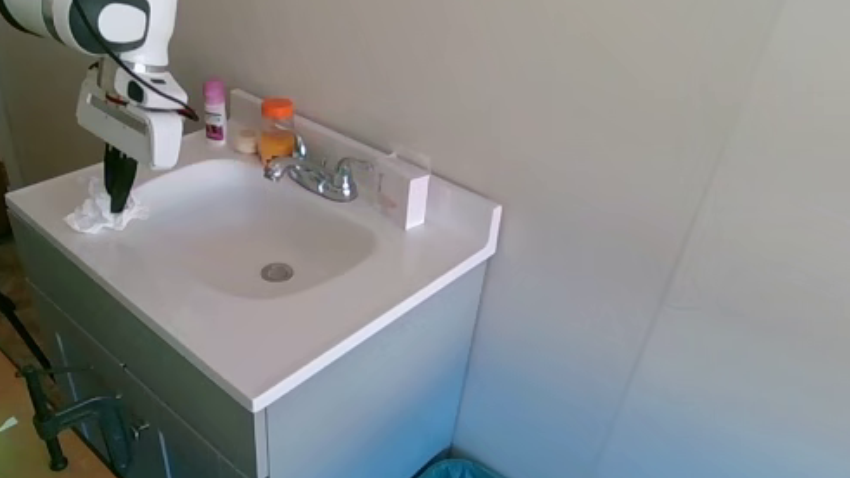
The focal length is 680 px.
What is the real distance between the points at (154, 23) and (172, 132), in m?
0.136
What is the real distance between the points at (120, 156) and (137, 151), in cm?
5.4
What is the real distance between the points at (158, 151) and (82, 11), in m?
0.188
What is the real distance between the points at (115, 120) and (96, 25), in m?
0.172
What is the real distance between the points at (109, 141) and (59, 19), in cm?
20.1
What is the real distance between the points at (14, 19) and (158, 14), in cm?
17.1
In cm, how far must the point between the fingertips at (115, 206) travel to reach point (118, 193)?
3.2
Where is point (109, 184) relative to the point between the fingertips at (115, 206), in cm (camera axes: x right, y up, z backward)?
-0.1, 3.0, 1.9
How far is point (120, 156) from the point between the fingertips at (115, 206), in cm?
8.3
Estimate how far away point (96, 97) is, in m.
0.955
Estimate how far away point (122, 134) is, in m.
0.924
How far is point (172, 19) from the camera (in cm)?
88.6
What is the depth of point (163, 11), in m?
0.863
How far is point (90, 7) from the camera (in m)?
0.768
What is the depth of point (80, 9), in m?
0.765
